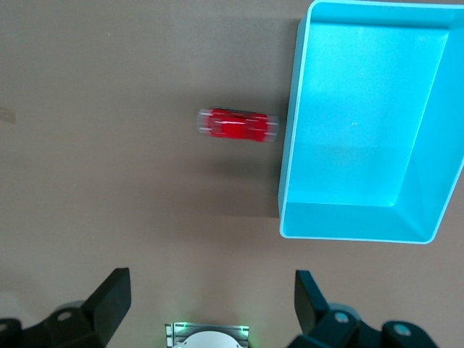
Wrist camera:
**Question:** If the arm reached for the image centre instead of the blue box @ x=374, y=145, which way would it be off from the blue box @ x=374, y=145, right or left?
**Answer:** left

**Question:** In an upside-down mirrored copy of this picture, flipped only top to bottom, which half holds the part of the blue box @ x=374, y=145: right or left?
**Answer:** right

